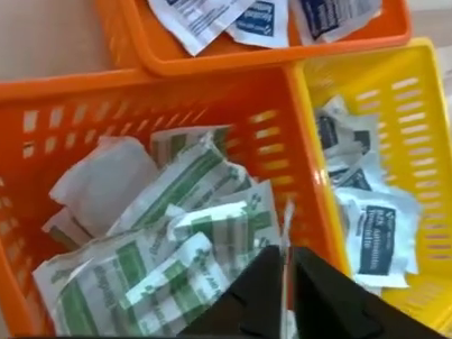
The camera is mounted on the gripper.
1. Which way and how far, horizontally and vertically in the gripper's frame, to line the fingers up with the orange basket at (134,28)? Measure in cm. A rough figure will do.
4 cm to the left, then 7 cm up
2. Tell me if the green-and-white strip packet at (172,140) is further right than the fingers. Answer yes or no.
No
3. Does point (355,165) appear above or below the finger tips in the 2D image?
Above
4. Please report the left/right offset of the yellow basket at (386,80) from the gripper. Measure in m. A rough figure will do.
0.07 m to the right
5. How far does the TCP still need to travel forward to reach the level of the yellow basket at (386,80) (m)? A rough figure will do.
0.14 m
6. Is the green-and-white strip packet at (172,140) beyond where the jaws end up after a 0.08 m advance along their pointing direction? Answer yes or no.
No
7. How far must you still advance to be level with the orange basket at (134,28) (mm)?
19 mm
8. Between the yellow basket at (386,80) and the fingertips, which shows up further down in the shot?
The fingertips
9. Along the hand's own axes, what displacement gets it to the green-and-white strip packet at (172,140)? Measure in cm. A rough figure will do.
4 cm to the left, then 3 cm up, then 5 cm forward
